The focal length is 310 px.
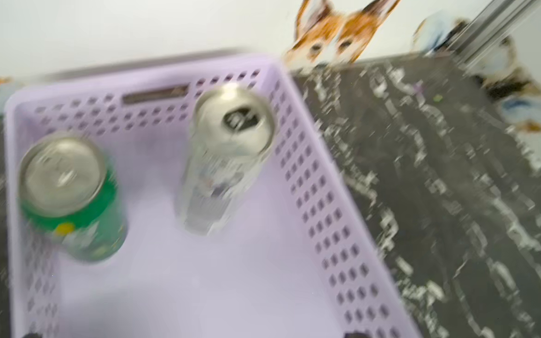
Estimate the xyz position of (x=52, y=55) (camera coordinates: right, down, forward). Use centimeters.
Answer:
(-22.2, -11.0, 27.6)

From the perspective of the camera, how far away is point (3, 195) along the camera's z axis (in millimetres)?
250

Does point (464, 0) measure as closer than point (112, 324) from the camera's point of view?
No

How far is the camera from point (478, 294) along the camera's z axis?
37.0 cm

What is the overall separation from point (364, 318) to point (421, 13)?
0.39m

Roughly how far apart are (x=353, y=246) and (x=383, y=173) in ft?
0.50

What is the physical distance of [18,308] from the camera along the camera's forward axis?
0.16m

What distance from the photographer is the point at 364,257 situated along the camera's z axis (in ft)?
0.86

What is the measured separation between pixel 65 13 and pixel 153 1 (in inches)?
3.21

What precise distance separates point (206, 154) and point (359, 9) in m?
0.33

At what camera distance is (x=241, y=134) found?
0.624ft

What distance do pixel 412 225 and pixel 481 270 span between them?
0.252 ft

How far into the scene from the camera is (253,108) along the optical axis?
0.20 metres

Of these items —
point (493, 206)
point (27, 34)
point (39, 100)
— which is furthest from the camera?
point (493, 206)

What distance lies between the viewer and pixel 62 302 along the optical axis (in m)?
0.23

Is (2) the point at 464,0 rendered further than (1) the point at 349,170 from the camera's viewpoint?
Yes

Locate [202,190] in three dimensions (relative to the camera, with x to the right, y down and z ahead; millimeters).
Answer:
(-49, 14, 214)

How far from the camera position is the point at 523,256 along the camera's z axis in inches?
16.18

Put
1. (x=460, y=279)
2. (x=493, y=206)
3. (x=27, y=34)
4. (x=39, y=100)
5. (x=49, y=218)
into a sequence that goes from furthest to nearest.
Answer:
1. (x=493, y=206)
2. (x=460, y=279)
3. (x=27, y=34)
4. (x=39, y=100)
5. (x=49, y=218)

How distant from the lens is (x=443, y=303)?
1.155 feet

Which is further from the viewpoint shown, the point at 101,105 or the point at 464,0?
the point at 464,0

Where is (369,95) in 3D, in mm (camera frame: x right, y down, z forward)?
(126, -93, 464)

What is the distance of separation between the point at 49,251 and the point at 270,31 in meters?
0.32
